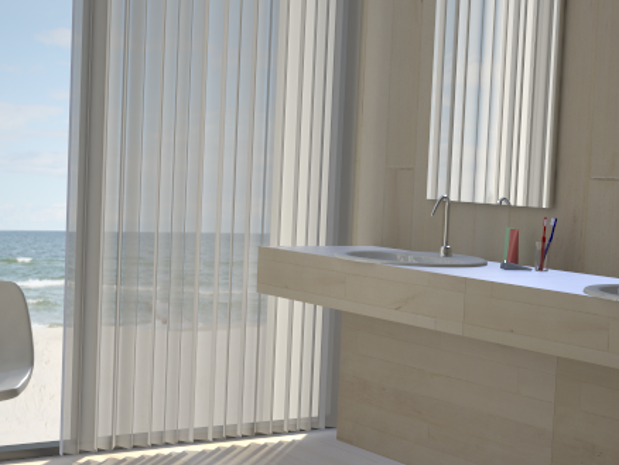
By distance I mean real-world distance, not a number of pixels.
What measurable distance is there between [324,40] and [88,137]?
1032 millimetres

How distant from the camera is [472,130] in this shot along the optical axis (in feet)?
14.6

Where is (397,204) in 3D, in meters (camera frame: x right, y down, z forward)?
(0.34, -0.11, 4.87)

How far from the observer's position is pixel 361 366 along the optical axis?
4.83 meters

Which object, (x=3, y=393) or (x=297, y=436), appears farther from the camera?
(x=297, y=436)

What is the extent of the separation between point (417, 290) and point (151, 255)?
112 centimetres

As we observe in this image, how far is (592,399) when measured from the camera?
3.80 metres

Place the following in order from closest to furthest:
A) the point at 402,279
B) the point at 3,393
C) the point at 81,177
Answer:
the point at 3,393 → the point at 402,279 → the point at 81,177

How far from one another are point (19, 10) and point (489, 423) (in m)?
11.3

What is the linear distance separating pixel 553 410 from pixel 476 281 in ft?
1.91

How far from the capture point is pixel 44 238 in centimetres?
1456

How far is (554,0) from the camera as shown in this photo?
4118 mm

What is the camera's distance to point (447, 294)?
3.78 m

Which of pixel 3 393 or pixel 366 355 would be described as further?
pixel 366 355

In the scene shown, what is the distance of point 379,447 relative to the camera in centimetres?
473

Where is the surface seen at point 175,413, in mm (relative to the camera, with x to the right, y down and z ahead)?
(-493, 670, 4637)

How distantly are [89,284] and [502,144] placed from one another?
1534 mm

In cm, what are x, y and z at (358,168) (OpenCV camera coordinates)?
(20, -26, 509)

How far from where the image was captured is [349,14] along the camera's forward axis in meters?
4.97

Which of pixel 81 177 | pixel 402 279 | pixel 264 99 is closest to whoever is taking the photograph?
pixel 402 279

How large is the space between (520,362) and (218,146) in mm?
1402

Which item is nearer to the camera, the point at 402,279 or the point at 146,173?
the point at 402,279

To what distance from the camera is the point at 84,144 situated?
4.37m
